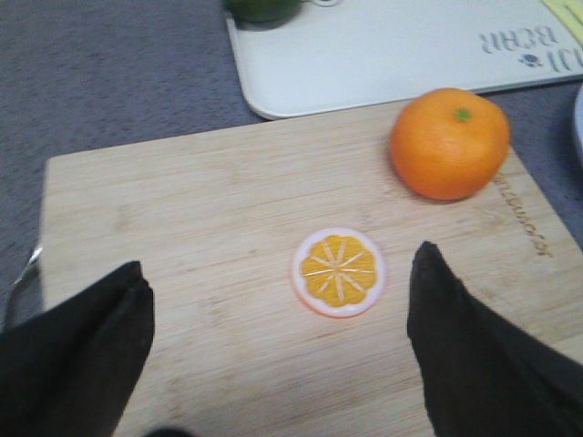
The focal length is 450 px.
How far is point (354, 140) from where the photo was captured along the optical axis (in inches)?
13.11

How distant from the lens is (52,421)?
7.3 centimetres

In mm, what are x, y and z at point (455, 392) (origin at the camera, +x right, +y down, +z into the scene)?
(32, 39, 90)

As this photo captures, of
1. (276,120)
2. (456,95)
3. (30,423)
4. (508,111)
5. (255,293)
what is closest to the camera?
(30,423)

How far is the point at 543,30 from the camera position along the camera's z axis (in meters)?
0.444

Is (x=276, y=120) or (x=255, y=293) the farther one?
(x=276, y=120)

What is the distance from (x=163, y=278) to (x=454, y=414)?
0.204 m

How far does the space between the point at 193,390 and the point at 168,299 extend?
5.2 centimetres

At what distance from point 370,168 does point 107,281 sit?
0.248m

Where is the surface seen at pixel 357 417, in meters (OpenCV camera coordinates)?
(0.033, 0.110, 0.227)

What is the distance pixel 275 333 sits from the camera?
0.248 metres

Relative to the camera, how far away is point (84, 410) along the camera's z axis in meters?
0.081

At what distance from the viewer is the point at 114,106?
361mm

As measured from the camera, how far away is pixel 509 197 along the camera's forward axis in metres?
0.310

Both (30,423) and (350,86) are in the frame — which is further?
(350,86)

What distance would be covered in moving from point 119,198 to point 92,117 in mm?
99

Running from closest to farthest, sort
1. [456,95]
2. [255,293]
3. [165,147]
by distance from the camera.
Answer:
[255,293]
[456,95]
[165,147]

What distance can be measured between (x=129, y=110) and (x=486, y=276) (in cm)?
28.9

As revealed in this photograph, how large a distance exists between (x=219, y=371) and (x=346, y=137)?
0.187 metres

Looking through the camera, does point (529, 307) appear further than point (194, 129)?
No

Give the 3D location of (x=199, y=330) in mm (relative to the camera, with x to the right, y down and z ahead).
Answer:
(-51, 73, 247)

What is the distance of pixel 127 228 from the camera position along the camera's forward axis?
0.921 feet

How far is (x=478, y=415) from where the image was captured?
0.082 meters
